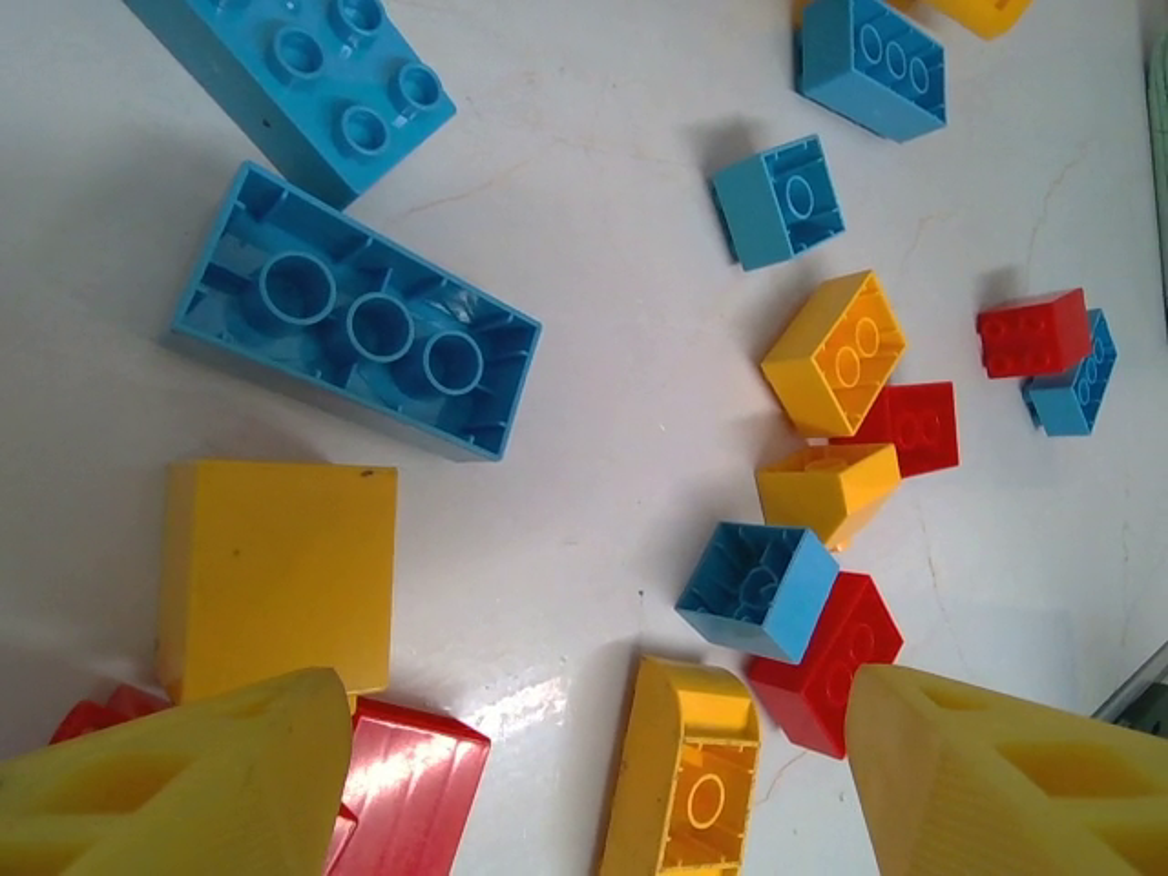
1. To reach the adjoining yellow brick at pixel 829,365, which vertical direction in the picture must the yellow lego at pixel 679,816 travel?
Up.
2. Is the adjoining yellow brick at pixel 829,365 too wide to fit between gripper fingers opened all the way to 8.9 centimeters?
No.
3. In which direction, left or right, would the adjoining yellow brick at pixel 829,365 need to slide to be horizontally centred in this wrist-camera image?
Left.
